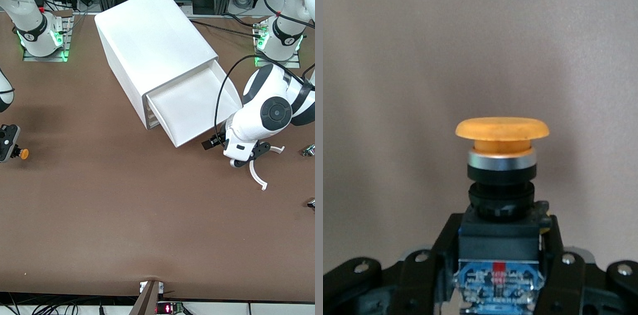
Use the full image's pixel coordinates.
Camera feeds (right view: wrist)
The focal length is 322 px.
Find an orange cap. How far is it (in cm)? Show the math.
Location: (503, 129)
Edges: (460, 135), (545, 135)
Size in pixels = 545 - 460 = 85 px
Physical size: about 3.6 cm
Distance = focal length * physical size / size in pixels = 322 * 3.6 / 85 = 13.6 cm
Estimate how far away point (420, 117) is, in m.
0.22
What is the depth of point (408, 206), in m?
0.23
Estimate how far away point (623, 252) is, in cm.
22.3
